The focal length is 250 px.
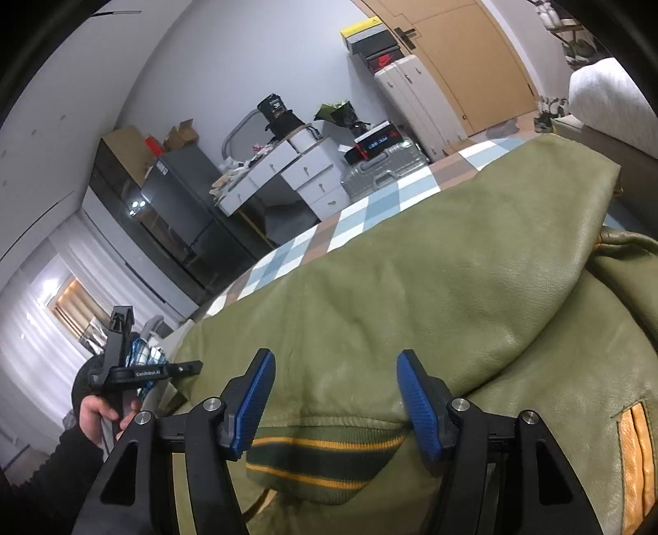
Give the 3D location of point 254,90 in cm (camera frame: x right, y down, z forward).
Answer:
(-63.8, -148.7, 143.7)

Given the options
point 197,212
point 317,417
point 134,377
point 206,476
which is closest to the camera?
point 206,476

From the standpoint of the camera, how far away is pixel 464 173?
279 mm

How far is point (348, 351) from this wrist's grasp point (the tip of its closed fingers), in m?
0.03

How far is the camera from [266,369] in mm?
105

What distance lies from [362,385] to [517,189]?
0.17 metres

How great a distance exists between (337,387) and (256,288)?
14.86 inches

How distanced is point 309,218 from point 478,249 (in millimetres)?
1717

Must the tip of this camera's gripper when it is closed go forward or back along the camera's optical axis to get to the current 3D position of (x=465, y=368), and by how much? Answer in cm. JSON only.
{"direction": "back", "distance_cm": 2.4}

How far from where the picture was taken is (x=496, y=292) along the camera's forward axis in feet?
0.35

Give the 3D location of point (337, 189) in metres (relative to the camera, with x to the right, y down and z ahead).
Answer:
(0.000, -0.597, 1.511)

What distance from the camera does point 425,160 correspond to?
3.683 feet

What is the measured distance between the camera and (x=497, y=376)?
0.10 m

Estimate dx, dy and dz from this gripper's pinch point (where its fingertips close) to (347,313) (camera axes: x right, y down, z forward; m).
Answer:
(0.006, -0.017, 0.049)

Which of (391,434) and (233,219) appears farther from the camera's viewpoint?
(233,219)

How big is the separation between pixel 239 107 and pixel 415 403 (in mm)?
2209

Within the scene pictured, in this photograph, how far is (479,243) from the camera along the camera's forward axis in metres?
0.13

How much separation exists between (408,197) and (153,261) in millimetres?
2813

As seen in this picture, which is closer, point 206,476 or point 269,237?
point 206,476

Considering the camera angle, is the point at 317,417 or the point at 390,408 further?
the point at 317,417

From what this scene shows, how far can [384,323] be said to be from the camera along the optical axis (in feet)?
0.50

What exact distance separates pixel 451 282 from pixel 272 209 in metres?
2.05

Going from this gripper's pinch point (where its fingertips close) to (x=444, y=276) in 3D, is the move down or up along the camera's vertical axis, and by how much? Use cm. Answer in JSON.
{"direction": "up", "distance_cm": 4.2}

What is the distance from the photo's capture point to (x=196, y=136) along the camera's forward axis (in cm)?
169.6

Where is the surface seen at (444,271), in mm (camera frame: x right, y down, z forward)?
(62, -8, 139)

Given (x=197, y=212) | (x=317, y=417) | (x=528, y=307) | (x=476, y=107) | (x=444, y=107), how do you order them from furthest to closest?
(x=197, y=212) → (x=476, y=107) → (x=444, y=107) → (x=317, y=417) → (x=528, y=307)

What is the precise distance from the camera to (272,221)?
1.89m
